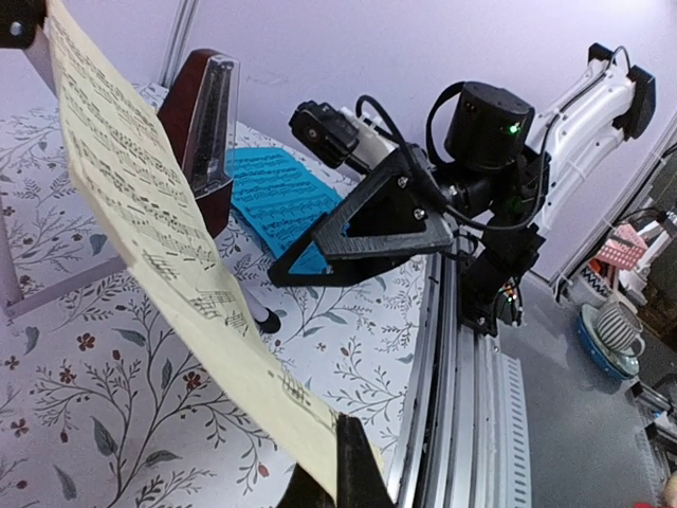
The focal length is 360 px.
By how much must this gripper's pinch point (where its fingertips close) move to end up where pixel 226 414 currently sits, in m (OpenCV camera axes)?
(-0.085, 0.077, 0.161)

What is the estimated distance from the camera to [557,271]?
0.71 meters

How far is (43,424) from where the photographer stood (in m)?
0.17

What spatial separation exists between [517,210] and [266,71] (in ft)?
1.97

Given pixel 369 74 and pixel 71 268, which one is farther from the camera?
pixel 369 74

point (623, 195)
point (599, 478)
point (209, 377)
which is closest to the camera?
point (209, 377)

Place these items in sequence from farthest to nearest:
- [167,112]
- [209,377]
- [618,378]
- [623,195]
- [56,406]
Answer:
[623,195] → [618,378] → [167,112] → [209,377] → [56,406]

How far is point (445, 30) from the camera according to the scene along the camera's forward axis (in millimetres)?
556

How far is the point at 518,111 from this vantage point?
0.773 ft

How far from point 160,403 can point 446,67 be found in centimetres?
67.1

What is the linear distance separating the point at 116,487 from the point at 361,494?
0.720 ft

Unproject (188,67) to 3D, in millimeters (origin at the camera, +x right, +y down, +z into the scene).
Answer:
(-134, -166, 283)

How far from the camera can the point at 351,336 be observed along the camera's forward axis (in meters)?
0.38

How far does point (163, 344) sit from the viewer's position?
0.28m

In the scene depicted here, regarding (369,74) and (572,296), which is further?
(572,296)

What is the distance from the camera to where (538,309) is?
24.00 inches

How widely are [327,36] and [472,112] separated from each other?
502 mm

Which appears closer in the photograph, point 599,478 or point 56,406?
point 56,406

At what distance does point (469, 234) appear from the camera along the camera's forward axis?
27.25 inches

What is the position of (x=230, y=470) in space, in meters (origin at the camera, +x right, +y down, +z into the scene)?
(-0.076, 0.160, 0.220)

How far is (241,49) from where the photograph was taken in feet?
2.21

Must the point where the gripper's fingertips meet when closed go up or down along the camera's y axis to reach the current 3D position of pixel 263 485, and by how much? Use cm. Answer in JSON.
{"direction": "down", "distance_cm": 12.0}

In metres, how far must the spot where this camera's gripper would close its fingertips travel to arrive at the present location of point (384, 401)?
0.26

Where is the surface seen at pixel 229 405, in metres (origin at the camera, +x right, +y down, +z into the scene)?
(-0.084, 0.124, 0.260)

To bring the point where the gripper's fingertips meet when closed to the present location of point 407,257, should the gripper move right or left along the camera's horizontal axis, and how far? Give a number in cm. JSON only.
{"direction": "right", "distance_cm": 5.1}

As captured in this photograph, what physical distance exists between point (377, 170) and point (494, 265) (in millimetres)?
368

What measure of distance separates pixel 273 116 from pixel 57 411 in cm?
67.9
